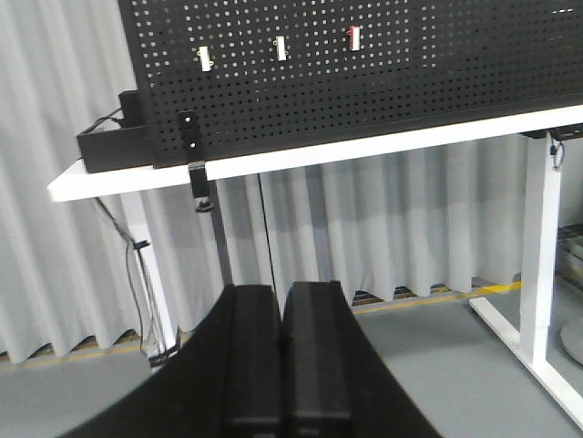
Q: Which of these is closer to the viewer: the spot at pixel (440, 284) or the spot at pixel (58, 134)? Answer in a sentence.
A: Out of the spot at pixel (440, 284) and the spot at pixel (58, 134), closest to the camera is the spot at pixel (58, 134).
Q: the depth at the spot at pixel (234, 245) (feet)? Round it. Answer in a sentence.
A: The depth at the spot at pixel (234, 245) is 5 ft.
Q: Depth to the spot at pixel (205, 279), please. I need it in feet. Round it. Answer in a sentence.
A: Along the camera's viewing axis, the spot at pixel (205, 279) is 5 ft out.
Q: Hey, which is nearer the camera, the spot at pixel (476, 321) or the spot at pixel (148, 184)? Answer in a sentence.
A: Between the spot at pixel (476, 321) and the spot at pixel (148, 184), the one that comes first in depth is the spot at pixel (148, 184).
Q: Report the point-to-point distance between the spot at pixel (148, 184) and the spot at pixel (234, 245). I need it in feet. Round it. Answer in a sentence.
A: The real-world distance between the spot at pixel (148, 184) and the spot at pixel (234, 245) is approximately 3 ft.
